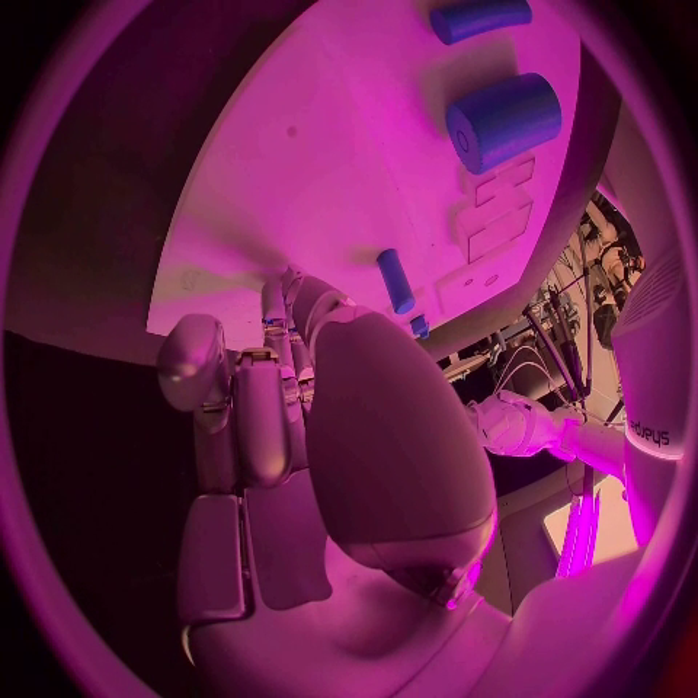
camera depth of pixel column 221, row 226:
93 millimetres.
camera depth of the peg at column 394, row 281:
130 millimetres.
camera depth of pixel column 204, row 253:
102 millimetres.
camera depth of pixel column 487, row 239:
133 millimetres.
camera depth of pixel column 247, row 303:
157 millimetres.
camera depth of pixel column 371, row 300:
208 millimetres.
